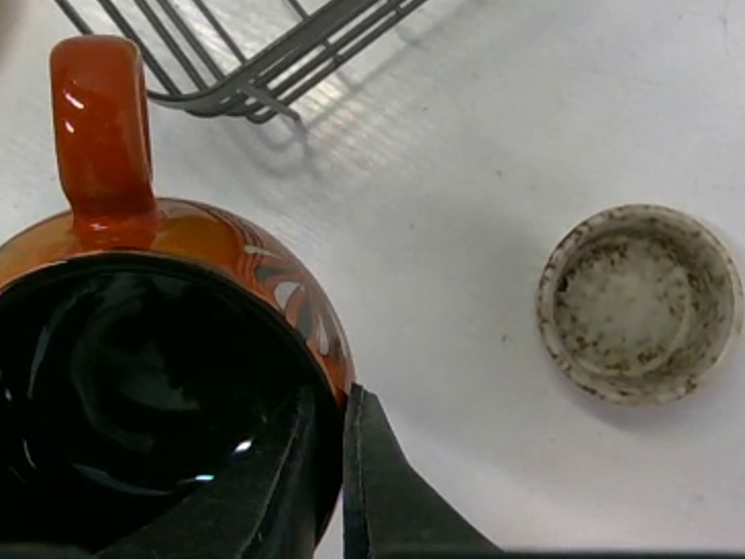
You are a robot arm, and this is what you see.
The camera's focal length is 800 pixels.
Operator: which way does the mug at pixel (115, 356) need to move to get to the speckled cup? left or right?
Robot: right
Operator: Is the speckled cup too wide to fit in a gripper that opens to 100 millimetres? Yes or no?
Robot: no
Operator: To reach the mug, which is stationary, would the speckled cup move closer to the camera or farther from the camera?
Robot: closer
